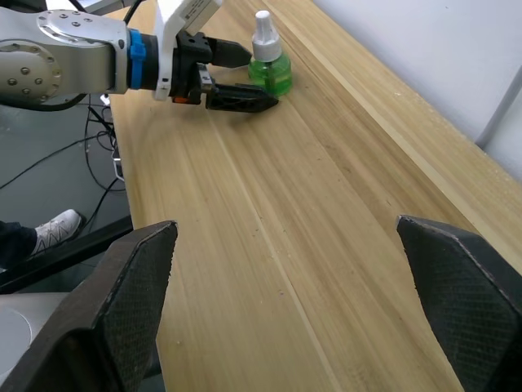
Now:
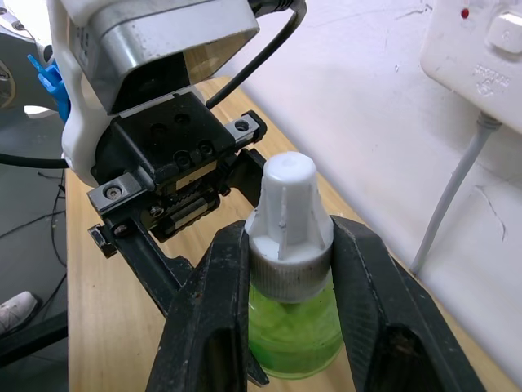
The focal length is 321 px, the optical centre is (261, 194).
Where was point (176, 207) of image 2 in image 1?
moved
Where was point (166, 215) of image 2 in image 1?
moved
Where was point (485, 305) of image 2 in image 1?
out of view
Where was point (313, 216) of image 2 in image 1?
moved
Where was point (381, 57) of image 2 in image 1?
out of view
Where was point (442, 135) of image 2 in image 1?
out of view
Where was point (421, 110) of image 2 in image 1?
out of view
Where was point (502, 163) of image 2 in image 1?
out of view
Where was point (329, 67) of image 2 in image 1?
out of view
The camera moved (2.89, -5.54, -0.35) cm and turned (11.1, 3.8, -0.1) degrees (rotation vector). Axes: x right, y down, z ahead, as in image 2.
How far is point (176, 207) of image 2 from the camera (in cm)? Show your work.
Same point in image 1: it moved, so can't triangulate
Depth ≈ 13.8 cm
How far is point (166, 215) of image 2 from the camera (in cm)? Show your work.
Same point in image 1: it moved, so can't triangulate
Depth ≈ 13.6 cm
